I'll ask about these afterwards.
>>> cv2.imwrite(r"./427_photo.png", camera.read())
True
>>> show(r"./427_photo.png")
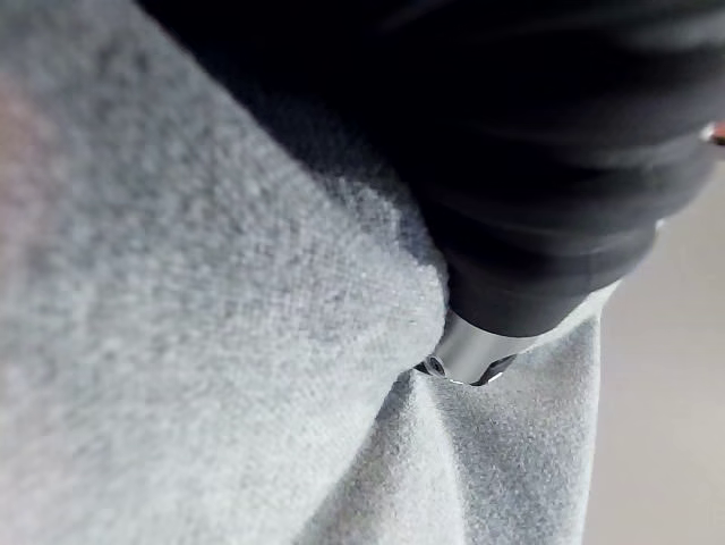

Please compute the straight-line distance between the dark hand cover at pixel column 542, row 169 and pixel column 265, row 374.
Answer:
2.3 in.
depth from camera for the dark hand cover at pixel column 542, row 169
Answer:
2.1 in.
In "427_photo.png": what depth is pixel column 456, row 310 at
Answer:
3.1 in.
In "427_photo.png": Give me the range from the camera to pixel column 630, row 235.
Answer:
2.5 in.
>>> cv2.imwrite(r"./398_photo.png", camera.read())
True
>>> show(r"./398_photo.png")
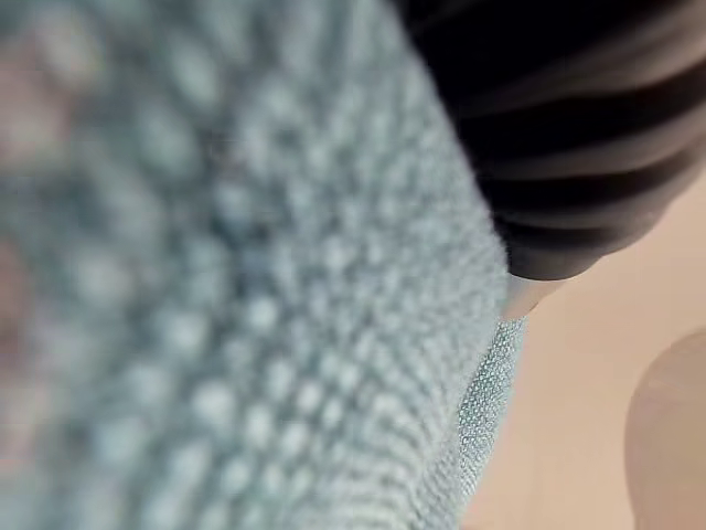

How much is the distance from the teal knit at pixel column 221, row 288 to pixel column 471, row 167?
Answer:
1.9 in.
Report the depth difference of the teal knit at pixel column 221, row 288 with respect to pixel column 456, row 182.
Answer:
-0.8 in.
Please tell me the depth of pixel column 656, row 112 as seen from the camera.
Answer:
1.9 in.
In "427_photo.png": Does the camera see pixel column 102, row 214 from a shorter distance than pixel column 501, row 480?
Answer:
Yes.
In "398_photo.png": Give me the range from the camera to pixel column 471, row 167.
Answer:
2.4 in.
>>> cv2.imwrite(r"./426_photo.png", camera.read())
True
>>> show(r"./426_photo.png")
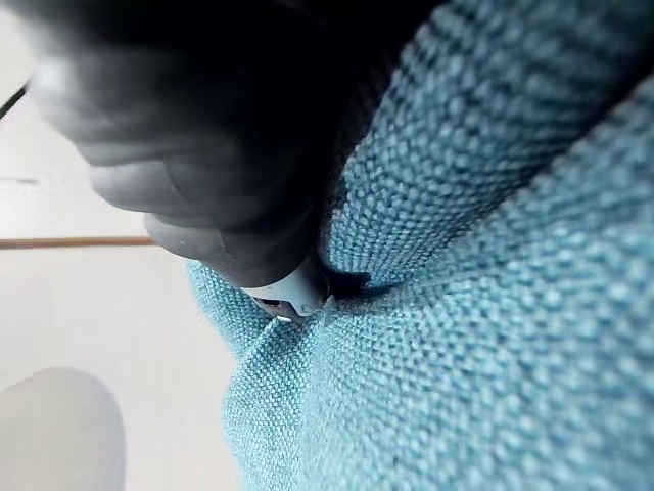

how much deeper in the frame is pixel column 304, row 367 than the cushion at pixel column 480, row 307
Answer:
2.5 in.
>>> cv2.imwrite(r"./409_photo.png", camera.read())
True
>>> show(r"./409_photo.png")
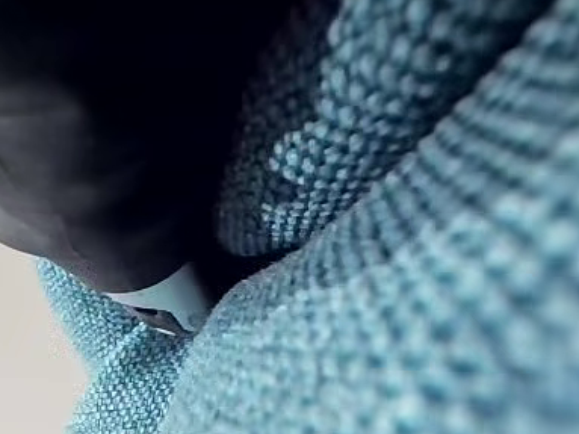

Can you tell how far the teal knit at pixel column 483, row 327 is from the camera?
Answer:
1.3 in.
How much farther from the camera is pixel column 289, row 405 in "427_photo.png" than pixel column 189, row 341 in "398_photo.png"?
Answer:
1.2 in.
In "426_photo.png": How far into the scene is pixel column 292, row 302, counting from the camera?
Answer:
3.3 in.
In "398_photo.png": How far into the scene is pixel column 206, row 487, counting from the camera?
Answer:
1.5 in.
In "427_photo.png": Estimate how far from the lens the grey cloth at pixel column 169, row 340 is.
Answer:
2.0 in.
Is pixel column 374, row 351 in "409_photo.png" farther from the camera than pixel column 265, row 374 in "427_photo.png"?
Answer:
No.
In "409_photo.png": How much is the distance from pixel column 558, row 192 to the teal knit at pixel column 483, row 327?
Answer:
0.4 in.
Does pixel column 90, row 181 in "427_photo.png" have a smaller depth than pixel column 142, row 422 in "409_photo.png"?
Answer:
Yes.
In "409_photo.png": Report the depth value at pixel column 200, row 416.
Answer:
2.0 in.
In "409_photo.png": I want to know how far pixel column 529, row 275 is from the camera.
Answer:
1.3 in.
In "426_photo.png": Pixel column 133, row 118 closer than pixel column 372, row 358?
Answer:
Yes.
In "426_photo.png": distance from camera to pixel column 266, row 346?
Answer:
4.2 in.
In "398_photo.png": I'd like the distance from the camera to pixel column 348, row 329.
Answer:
1.9 in.
